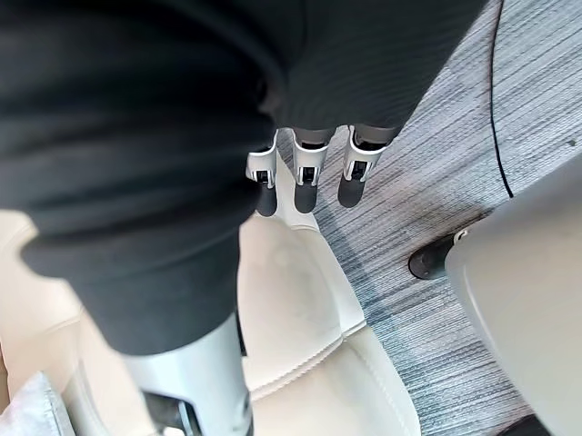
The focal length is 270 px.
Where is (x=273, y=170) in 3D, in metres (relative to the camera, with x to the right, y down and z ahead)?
(-0.006, -0.034, 0.155)

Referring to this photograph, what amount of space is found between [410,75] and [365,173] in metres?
0.085

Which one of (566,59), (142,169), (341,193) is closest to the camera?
(142,169)

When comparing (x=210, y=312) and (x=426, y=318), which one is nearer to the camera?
(x=210, y=312)

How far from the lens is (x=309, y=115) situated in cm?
8.2

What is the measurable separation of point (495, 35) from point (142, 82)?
0.708 metres

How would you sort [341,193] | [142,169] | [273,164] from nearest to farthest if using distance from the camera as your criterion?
[142,169] → [273,164] → [341,193]

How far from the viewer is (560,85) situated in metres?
0.463

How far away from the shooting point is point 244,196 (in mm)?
63

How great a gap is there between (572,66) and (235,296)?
70.4 cm

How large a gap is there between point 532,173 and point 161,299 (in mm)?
638

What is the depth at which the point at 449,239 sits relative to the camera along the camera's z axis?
0.502 meters

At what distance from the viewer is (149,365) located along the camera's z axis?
6.5 cm

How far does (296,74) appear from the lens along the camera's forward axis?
0.064 meters

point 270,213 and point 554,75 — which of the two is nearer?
point 270,213

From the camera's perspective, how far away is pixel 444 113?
535mm

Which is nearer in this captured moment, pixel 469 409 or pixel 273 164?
pixel 273 164

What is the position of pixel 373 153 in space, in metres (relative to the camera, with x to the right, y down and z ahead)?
(0.044, -0.037, 0.135)

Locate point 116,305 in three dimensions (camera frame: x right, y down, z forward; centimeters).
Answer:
(-3.5, 1.6, 5.8)

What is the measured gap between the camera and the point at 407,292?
0.562m

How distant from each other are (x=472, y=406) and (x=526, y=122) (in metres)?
0.539

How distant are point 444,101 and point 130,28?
0.639 m

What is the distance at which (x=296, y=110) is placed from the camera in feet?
0.256
